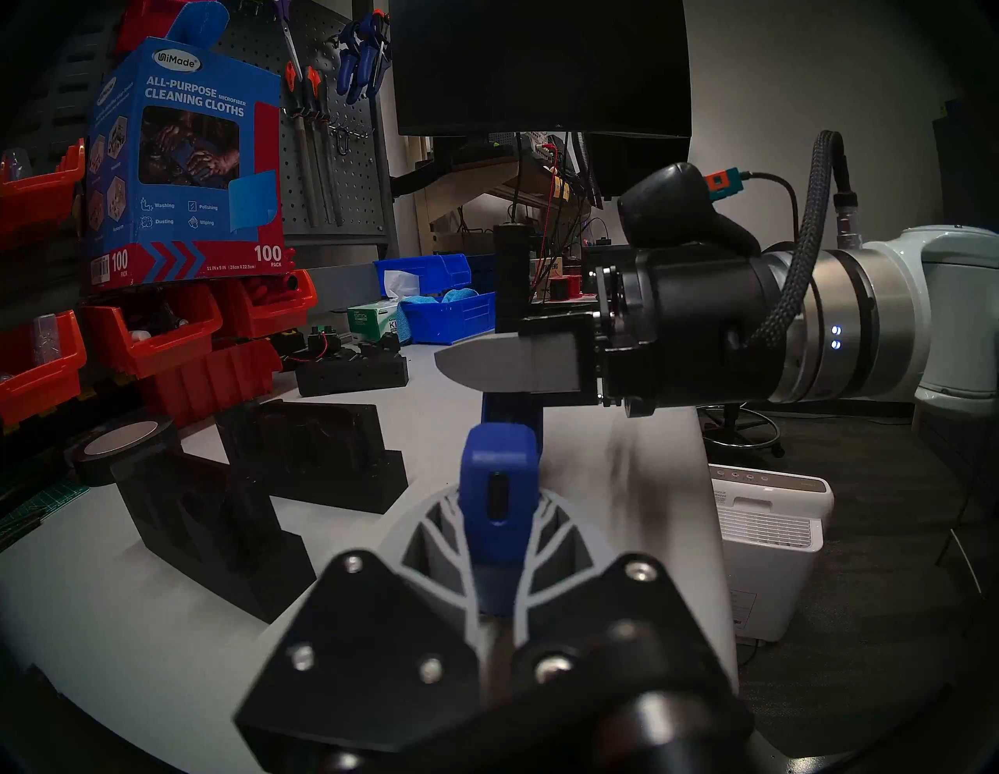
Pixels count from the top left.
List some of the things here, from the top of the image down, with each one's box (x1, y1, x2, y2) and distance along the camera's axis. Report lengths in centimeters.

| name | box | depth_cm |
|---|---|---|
| black monitor | [391, 0, 691, 196] | 65.3 |
| blue plastic bin | [374, 254, 471, 296] | 76.6 |
| red plastic bin | [211, 269, 318, 339] | 40.2 |
| blue plastic bin | [401, 293, 495, 344] | 65.4 |
| green cardboard box | [347, 300, 398, 342] | 69.2 |
| red plastic bin | [139, 339, 282, 426] | 42.2 |
| white air purifier | [710, 465, 834, 642] | 82.2 |

